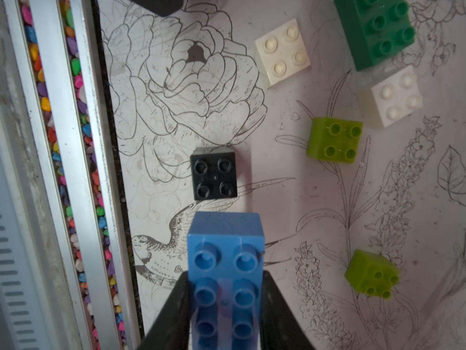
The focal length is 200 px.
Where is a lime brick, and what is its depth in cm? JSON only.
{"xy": [372, 274], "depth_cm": 17.8}
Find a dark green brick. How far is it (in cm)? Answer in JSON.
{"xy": [374, 20], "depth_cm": 13.6}
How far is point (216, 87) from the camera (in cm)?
16.3
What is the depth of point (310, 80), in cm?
16.3
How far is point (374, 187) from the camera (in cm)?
18.5
